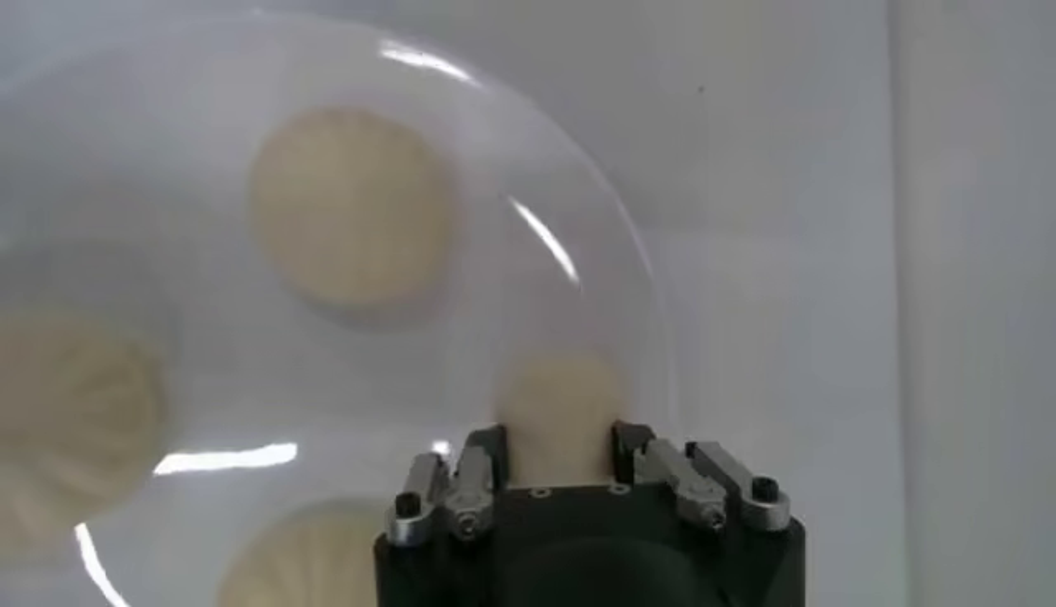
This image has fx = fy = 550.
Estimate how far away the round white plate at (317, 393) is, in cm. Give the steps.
Physical size ≈ 24.9 cm
Opposite edges: (83, 310), (657, 310)
Size in the image = 657 − 83 = 574 px
Distance = focal length × physical size ÷ size in the image = 550 × 24.9 ÷ 574 = 23.9 cm
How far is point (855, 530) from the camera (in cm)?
32.6
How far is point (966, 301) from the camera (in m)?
0.326
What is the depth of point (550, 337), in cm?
25.9
